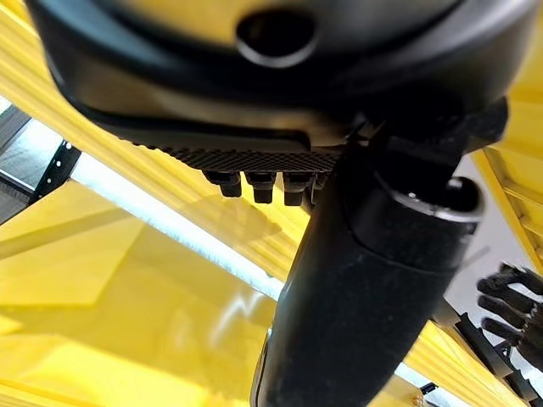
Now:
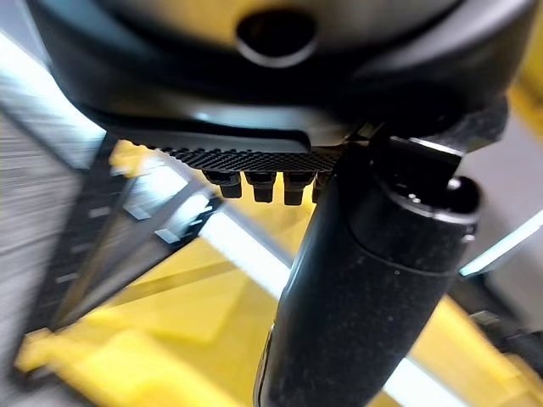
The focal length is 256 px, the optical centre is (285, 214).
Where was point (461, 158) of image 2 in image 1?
on the gripper
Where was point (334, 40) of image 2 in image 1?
on the gripper
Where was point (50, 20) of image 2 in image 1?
on the gripper
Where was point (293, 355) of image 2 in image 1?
on the gripper
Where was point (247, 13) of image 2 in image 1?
on the gripper
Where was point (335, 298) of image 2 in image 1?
on the gripper
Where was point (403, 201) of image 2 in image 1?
on the gripper
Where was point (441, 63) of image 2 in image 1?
on the gripper
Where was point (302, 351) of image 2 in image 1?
on the gripper
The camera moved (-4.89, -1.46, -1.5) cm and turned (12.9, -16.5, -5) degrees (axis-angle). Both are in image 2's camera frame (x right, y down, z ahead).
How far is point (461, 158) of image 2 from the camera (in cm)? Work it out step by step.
Same point in image 1: it moves with the camera, so can't triangulate
Estimated depth ≈ 5.5 cm
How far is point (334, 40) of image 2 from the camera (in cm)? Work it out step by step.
Same point in image 1: it moves with the camera, so can't triangulate
Estimated depth ≈ 4.1 cm
